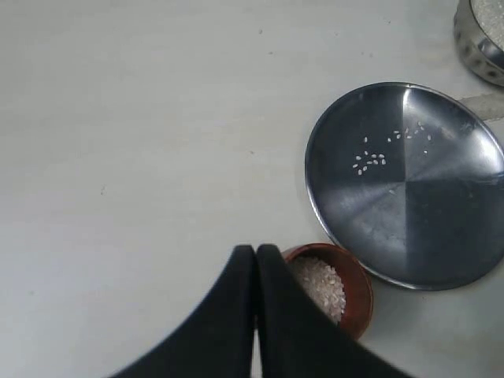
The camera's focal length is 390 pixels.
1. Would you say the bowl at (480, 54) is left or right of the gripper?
It's right for the bowl at (480, 54).
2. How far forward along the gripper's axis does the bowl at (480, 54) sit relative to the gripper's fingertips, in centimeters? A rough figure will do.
About 30 centimeters, forward only.
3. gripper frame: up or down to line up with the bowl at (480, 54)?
Move the gripper up.
